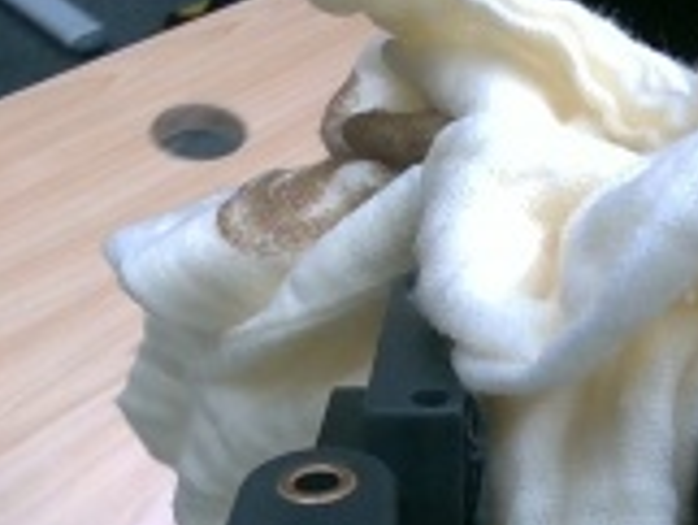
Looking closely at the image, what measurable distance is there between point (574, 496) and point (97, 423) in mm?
336

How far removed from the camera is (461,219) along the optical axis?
0.10 metres

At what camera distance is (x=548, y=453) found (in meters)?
0.09

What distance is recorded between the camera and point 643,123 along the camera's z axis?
0.10 metres

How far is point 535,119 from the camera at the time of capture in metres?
0.10

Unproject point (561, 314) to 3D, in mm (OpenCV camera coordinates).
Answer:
(20, 5, 86)

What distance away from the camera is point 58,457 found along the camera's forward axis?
38.2 centimetres

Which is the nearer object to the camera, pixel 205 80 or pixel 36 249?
pixel 36 249

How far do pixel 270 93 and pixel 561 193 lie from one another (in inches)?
18.93

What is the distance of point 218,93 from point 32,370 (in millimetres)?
211

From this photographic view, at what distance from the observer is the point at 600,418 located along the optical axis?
85mm

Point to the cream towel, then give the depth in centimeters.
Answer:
(617, 262), 8.0 centimeters

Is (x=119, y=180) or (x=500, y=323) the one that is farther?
(x=119, y=180)

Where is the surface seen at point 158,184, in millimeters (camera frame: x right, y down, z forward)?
(-93, -38, 500)

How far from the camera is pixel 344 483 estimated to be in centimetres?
7.5

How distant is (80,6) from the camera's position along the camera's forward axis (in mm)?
1785

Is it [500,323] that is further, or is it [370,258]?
[370,258]

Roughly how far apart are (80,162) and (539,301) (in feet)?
1.47
